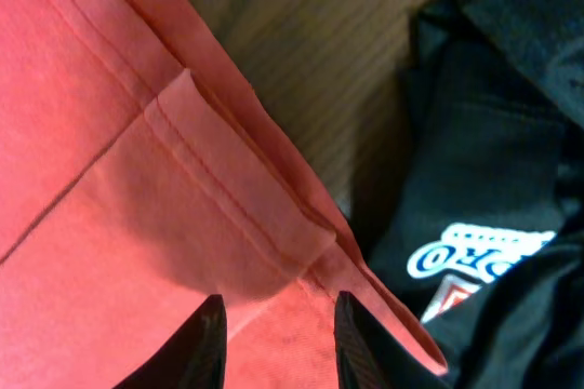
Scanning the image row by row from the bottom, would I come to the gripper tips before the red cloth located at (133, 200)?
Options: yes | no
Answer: yes
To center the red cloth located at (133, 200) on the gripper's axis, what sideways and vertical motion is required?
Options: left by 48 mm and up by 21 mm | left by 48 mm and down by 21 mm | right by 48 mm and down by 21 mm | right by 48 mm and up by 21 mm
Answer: left by 48 mm and up by 21 mm
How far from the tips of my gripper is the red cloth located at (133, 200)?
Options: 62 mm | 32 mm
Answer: 62 mm
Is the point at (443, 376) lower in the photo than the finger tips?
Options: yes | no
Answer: yes
